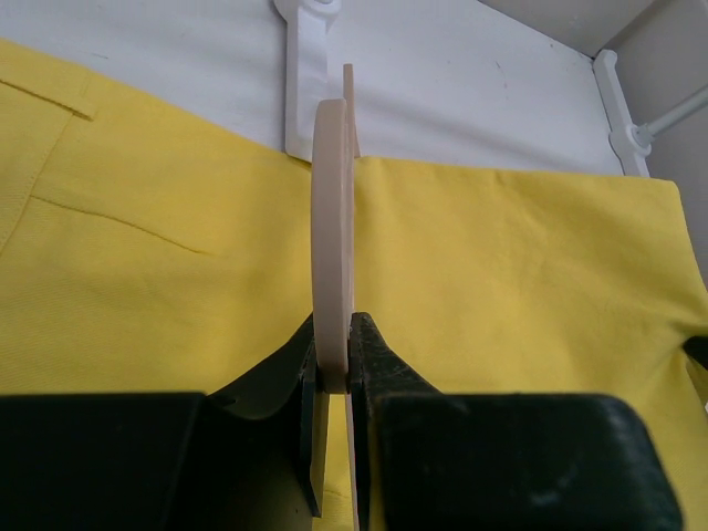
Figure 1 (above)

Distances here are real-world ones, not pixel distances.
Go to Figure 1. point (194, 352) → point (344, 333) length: 6.3 inches.
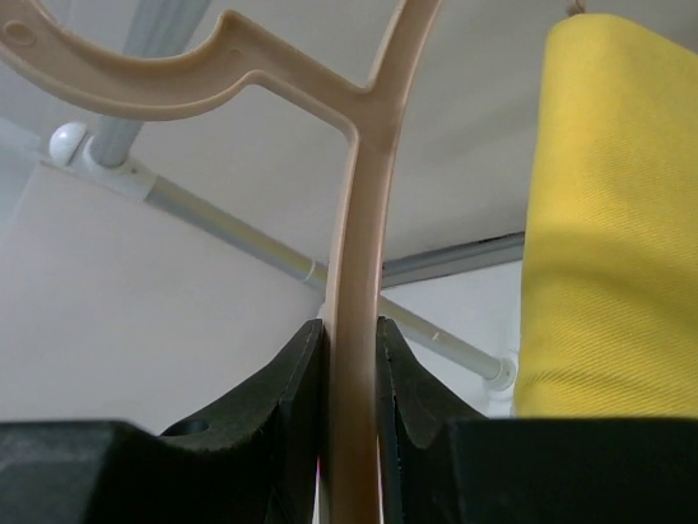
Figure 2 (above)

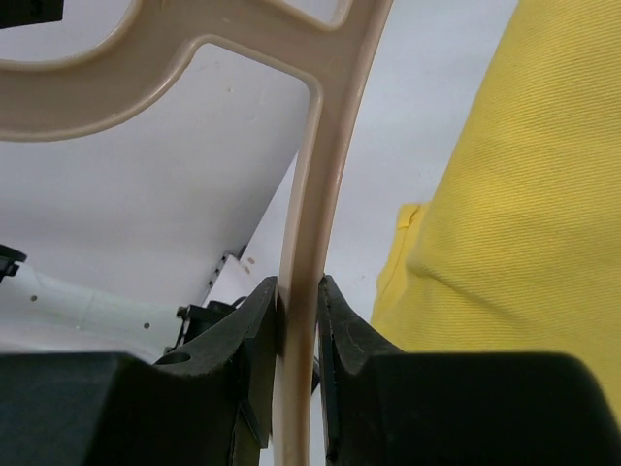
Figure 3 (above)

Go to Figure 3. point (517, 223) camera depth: 7.4 inches.
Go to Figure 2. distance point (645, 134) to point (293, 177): 23.9 inches.
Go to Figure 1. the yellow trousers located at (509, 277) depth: 13.4 inches.
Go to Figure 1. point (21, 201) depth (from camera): 9.0 inches.
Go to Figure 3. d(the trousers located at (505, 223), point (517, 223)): 0.2 inches.
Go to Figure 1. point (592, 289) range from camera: 12.9 inches.
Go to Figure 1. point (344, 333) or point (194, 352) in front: Point (344, 333).
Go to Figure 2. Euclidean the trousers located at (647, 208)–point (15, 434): 7.7 inches.
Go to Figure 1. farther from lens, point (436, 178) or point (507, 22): Point (507, 22).
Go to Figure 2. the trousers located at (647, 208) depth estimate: 7.0 inches.
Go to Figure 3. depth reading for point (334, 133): 4.7 inches.
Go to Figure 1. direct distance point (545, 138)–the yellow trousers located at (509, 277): 11.6 inches.
